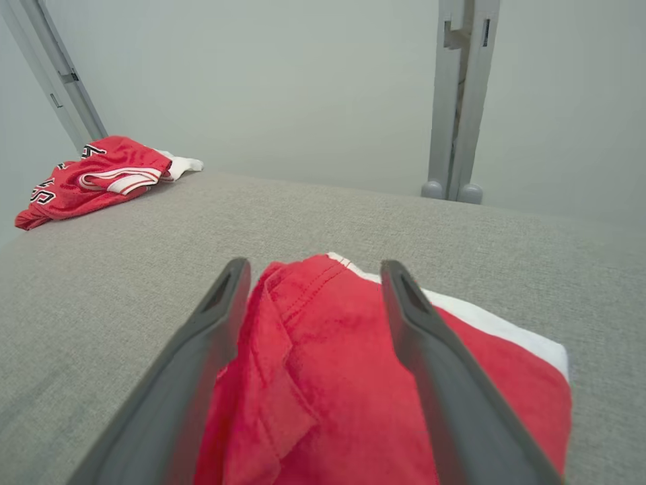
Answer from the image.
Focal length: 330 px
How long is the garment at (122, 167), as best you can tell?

About 19.9 centimetres

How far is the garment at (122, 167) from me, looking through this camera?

About 49.3 centimetres

